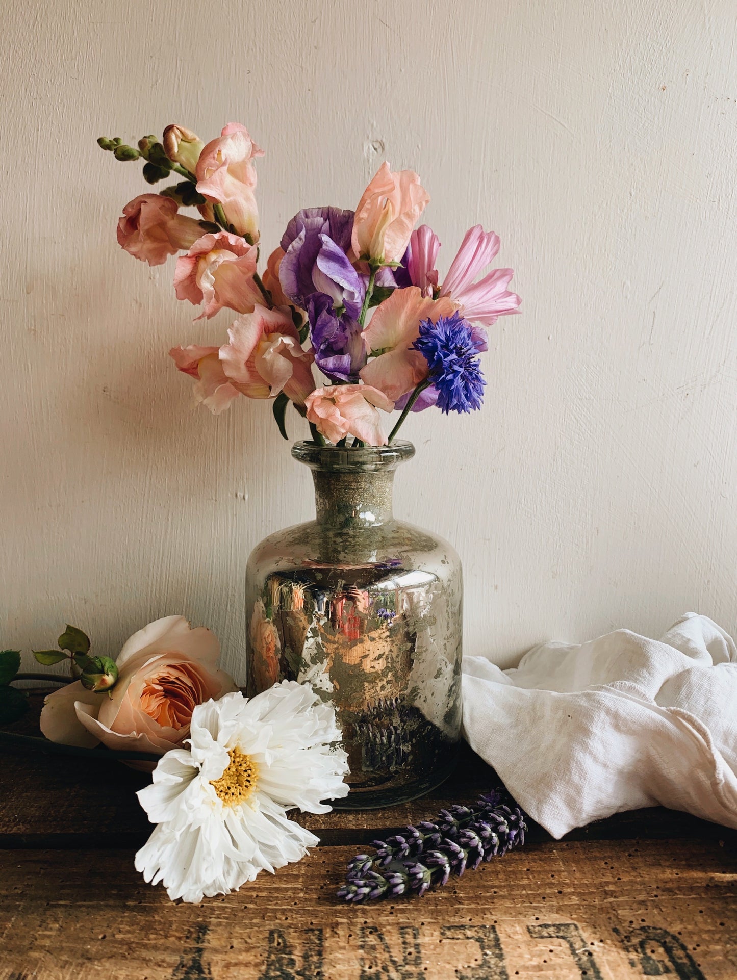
Question: Edge to edge, how wide is the lavender sprig at (436, 849) in millimetres? Number only.
Answer: 23

Question: Find the distance between the mercury glass vase at (363, 624) and the white cosmos flower at (241, 790). I need it in millimetres. Number only.
Answer: 77

Question: Does the mercury glass vase stretch wider than 180 mm? Answer yes or no.
Answer: no

Question: Next: overall length of the white cosmos flower at (241, 790). I need it in millimetres. Number only.
Answer: 86

Question: The vase lip vs the lavender sprig at (436, 849): which is larger in real life?
Answer: lavender sprig

